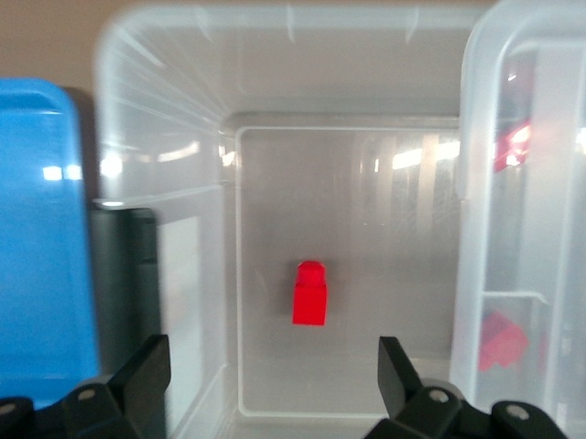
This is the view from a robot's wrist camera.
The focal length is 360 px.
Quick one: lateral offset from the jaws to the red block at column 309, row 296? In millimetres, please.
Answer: right by 23 mm
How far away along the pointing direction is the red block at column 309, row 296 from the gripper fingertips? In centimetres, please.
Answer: about 16.3 cm
